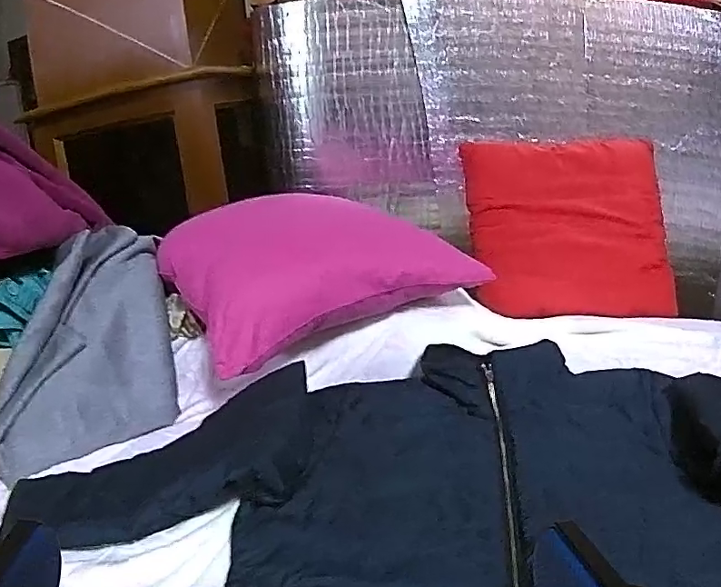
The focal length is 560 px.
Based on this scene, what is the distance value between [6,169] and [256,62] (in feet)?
1.990

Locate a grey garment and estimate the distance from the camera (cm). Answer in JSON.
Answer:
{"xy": [93, 351], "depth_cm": 68.3}

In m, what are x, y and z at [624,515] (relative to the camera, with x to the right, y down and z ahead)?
(0.234, 0.182, 0.419)

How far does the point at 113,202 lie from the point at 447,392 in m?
0.791

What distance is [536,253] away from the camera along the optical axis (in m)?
0.980

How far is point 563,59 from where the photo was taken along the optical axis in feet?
3.346

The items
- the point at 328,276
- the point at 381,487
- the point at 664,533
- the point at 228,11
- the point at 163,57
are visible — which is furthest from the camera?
the point at 228,11

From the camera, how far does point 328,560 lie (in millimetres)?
416

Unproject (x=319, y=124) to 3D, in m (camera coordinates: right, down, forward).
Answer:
(-0.081, -0.361, 1.157)

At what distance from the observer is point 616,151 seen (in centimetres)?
103.5

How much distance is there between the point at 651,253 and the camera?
96.9 cm

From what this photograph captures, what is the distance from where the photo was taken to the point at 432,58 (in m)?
1.067

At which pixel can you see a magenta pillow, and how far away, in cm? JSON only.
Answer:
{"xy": [301, 266], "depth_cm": 69.7}

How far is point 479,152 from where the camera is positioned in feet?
3.596

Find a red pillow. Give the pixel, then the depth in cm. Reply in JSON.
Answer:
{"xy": [569, 223], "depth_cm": 99.7}

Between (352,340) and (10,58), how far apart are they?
484.0 centimetres

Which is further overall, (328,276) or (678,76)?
(678,76)

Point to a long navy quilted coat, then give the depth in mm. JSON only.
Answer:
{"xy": [385, 575], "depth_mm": 401}

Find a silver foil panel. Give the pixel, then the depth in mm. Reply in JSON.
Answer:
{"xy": [493, 78], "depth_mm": 1066}

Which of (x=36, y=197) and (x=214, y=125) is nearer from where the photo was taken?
(x=36, y=197)

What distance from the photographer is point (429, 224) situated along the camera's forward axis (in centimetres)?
120.7

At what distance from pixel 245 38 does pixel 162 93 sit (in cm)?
30.1
